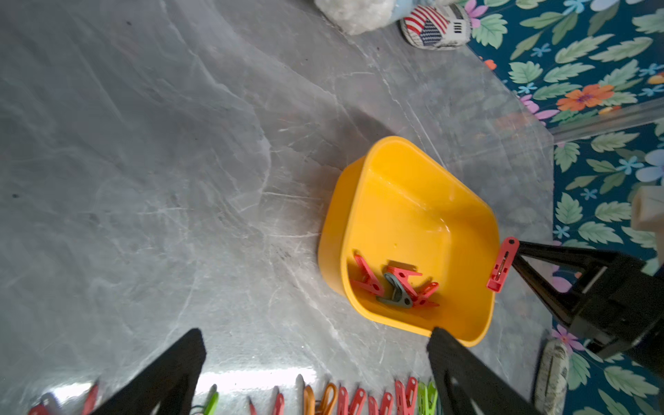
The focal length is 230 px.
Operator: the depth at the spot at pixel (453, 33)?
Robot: I'd estimate 343 mm.
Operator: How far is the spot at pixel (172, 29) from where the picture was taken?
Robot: It's about 196 mm away.
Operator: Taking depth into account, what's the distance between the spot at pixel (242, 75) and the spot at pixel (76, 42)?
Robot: Roughly 115 mm.
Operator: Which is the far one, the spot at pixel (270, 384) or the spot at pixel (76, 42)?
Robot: The spot at pixel (270, 384) is more distant.
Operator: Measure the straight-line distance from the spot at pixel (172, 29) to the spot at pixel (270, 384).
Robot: About 305 mm.
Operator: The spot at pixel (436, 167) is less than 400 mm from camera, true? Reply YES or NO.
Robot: YES
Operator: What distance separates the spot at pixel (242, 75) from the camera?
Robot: The camera is 222 mm from the spot at pixel (242, 75).
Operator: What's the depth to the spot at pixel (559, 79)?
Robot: Looks like 499 mm.
